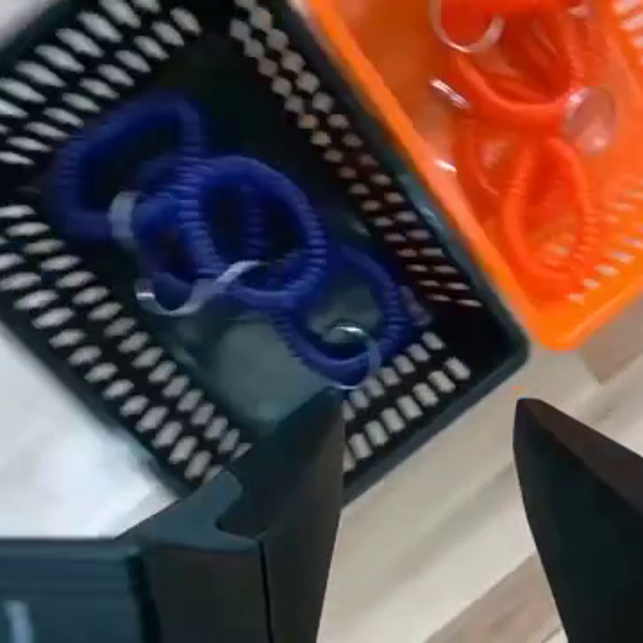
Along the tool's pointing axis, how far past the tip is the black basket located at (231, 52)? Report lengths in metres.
0.114
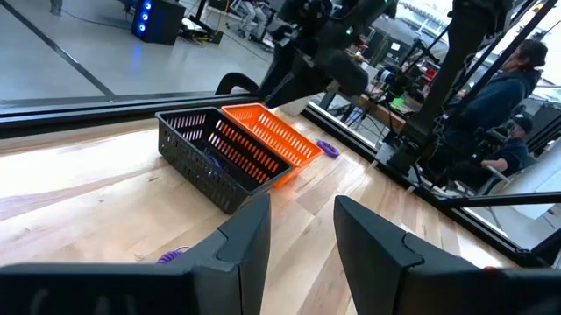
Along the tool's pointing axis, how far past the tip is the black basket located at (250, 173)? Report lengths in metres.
0.288
